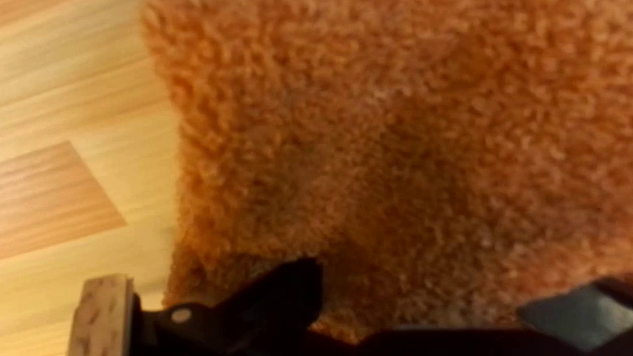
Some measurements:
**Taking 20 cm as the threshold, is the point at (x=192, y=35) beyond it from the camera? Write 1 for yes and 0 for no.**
0

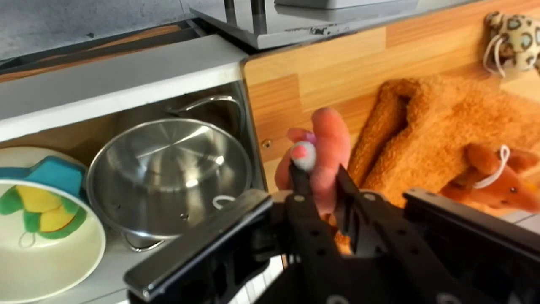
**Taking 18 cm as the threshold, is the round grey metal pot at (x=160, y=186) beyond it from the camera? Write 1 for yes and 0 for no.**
1

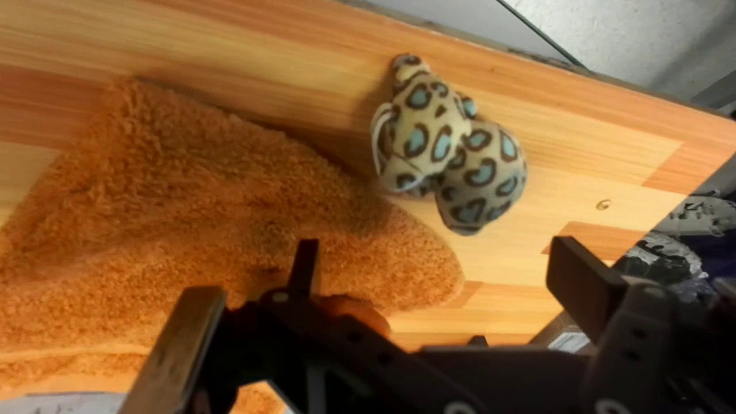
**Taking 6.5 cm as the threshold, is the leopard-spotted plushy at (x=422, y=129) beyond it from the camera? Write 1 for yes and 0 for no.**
1

